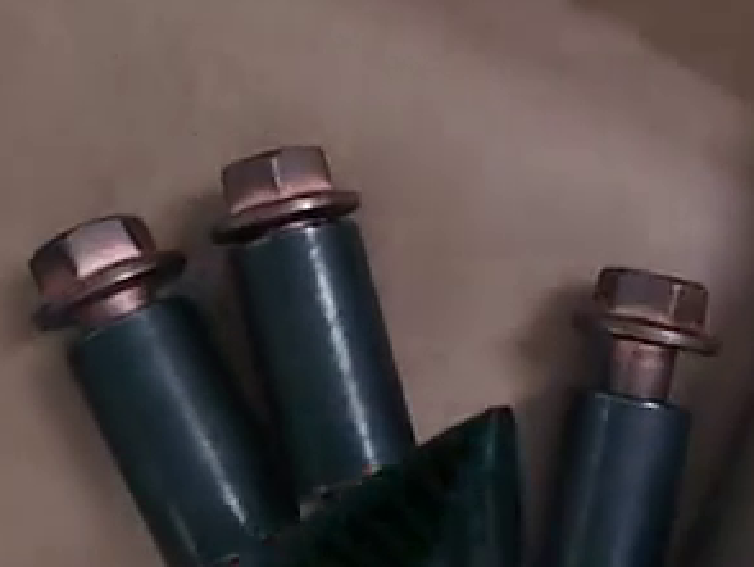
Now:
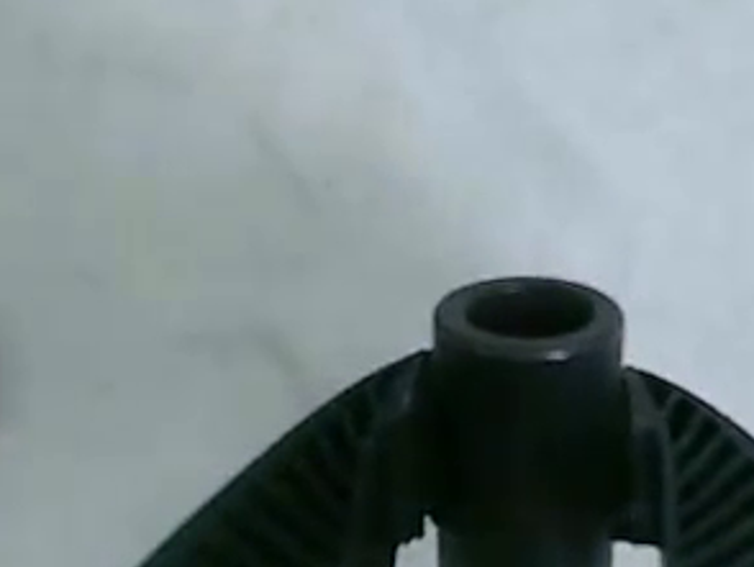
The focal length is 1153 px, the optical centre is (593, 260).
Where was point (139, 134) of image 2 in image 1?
out of view
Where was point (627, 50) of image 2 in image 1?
out of view
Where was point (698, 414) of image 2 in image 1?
on the gripper
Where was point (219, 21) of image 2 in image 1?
out of view
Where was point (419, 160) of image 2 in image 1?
out of view
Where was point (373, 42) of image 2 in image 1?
out of view
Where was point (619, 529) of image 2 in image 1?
on the gripper
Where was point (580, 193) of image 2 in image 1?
out of view
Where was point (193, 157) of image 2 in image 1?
out of view
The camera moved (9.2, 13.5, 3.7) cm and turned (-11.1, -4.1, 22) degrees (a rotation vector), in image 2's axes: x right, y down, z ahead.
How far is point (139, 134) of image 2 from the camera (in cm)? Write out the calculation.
Match in image 1: out of view, so can't triangulate
Estimated depth ≈ 14.4 cm
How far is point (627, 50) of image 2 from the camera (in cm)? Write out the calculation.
Match in image 1: out of view, so can't triangulate
Estimated depth ≈ 14.5 cm
